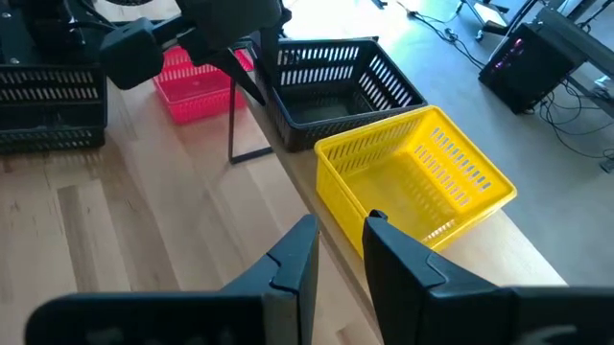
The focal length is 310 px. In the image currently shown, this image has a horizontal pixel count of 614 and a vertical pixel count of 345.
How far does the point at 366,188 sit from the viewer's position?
0.302m

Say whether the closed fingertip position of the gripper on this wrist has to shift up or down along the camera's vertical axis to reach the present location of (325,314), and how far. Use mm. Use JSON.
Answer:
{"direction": "down", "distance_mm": 149}

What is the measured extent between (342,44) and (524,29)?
8.478 ft

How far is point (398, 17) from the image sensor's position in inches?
111.79

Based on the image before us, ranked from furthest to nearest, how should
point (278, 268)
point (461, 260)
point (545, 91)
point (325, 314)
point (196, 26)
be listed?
point (545, 91)
point (325, 314)
point (461, 260)
point (196, 26)
point (278, 268)

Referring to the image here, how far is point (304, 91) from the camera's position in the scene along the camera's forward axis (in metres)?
0.390

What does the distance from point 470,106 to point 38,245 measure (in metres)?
2.540

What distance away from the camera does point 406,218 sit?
293 millimetres

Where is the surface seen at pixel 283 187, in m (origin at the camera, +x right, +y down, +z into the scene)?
(-0.042, 0.020, 0.454)

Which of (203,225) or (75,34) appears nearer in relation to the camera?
(203,225)

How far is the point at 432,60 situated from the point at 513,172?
1115 millimetres

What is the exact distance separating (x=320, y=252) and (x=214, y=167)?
19.1 centimetres

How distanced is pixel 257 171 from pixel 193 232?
0.417 ft

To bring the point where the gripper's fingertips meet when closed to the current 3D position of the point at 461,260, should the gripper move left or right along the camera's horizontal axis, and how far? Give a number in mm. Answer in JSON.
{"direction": "right", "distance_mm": 128}

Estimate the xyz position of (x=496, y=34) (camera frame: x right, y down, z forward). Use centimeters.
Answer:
(189.3, -142.6, 315.6)

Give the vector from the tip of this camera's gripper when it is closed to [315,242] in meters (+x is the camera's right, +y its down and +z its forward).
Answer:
(-0.010, 0.000, -0.027)

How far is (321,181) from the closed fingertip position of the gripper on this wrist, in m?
0.152

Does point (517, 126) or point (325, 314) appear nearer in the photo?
point (325, 314)

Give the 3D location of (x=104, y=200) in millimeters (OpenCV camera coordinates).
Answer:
(-251, 33, 371)

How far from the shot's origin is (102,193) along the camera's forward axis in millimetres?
376

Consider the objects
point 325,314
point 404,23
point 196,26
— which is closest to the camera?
point 196,26

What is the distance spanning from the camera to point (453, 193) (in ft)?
1.018

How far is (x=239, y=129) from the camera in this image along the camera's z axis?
0.493 m

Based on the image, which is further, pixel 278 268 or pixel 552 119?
pixel 552 119

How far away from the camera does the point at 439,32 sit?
2.906m

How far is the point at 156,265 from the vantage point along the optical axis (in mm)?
346

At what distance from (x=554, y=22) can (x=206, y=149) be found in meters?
2.889
